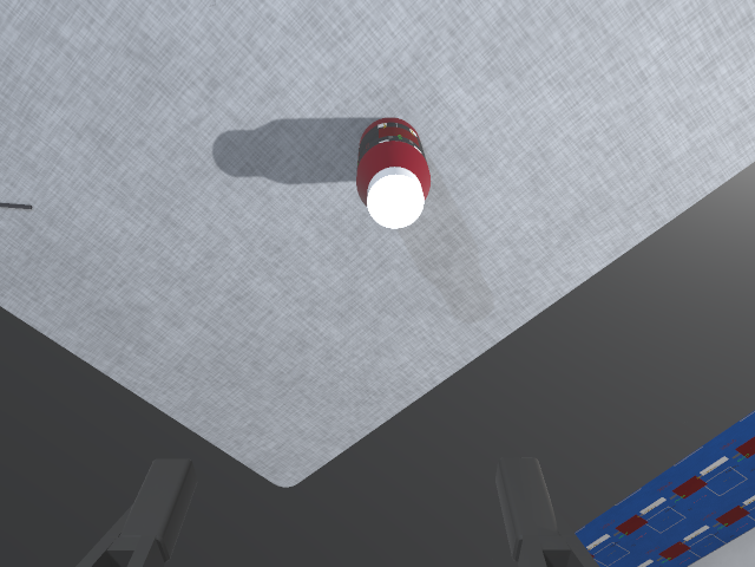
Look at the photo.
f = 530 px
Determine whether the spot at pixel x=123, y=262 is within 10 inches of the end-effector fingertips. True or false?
false
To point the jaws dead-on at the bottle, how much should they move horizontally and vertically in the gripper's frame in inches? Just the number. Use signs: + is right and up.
0.5, 0.4
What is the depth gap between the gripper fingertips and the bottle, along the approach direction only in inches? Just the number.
7.1
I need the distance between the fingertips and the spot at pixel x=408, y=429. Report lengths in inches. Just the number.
15.1
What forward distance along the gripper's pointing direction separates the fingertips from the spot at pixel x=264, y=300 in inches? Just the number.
10.7
